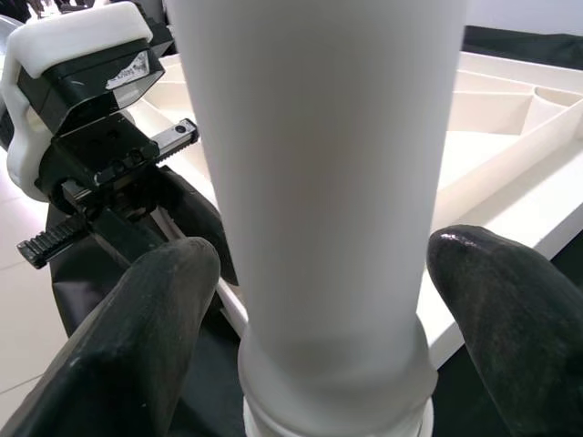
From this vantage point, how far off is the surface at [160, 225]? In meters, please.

Looks like 0.205 m.

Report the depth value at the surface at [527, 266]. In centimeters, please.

The surface at [527, 266] sits about 7.1 cm away.

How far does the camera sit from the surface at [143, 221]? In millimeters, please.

Approximately 202 mm.

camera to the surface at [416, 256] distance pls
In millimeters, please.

About 72 mm.

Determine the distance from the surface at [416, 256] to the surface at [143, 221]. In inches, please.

Around 6.6 in.

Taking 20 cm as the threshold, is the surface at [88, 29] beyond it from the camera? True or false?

False.

